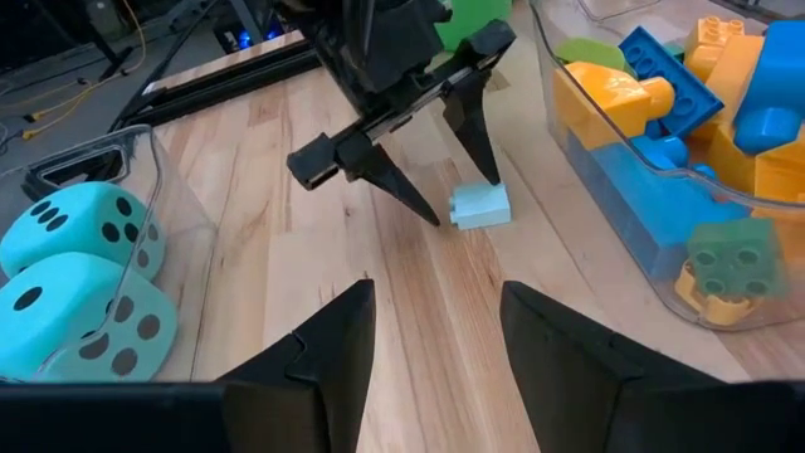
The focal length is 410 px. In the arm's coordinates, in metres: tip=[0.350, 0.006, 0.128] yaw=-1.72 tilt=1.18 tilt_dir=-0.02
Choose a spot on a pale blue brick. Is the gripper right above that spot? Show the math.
Pale blue brick: at (478, 204)
Spot straight below the gripper: below the picture
Error right in the picture: about 0.010 m
Error up in the picture: about 0.167 m
Picture right, in the arm's axes = (cos(yaw), sin(yaw)) = (cos(-1.72), sin(-1.72)) = (-0.149, -0.989)
Picture up, in the arm's axes = (-sin(yaw), cos(yaw)) = (0.989, -0.149)
Move = error right * picture right + error up * picture up = 0.010 * (-0.149, -0.989) + 0.167 * (0.989, -0.149) = (0.164, -0.035) m
New position = tip + move = (0.350, 0.006) + (0.164, -0.035) = (0.514, -0.029) m
Length of the move = sqrt(0.164^2 + (-0.035)^2) = 0.168 m
Lined up (within 0.02 m)? 0.168 >= 0.02, so no
